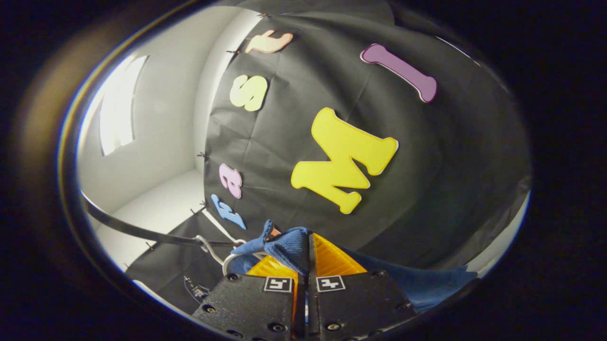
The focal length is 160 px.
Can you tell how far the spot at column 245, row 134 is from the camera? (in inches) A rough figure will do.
27 inches.
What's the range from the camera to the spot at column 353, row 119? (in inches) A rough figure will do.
17 inches.
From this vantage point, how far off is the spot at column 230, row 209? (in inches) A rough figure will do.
35 inches.
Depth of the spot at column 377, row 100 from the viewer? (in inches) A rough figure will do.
15 inches.
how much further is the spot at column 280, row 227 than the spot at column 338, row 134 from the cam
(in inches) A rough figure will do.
10 inches.
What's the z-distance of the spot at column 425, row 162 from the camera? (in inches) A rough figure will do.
14 inches.
